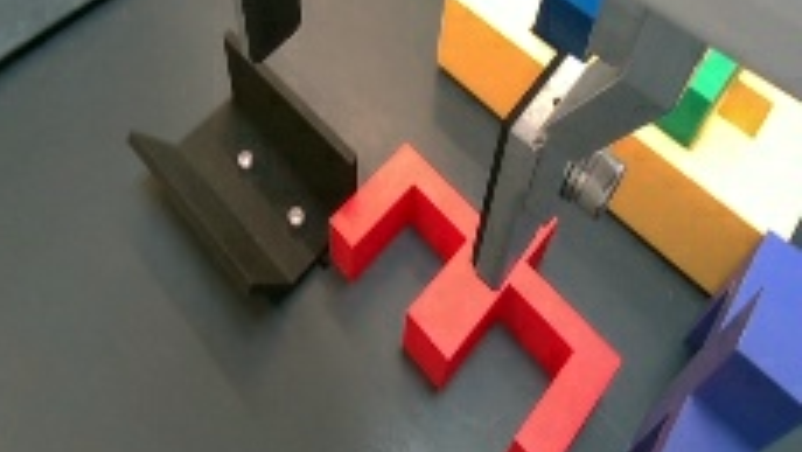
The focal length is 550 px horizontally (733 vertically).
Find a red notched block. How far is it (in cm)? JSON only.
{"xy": [467, 292], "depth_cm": 30.2}
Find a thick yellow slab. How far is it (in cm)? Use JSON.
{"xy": [499, 40], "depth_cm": 36.2}
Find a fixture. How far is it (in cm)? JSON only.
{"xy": [250, 194], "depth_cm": 36.1}
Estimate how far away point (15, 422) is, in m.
0.302
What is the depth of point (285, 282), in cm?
32.6
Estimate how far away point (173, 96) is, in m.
0.407
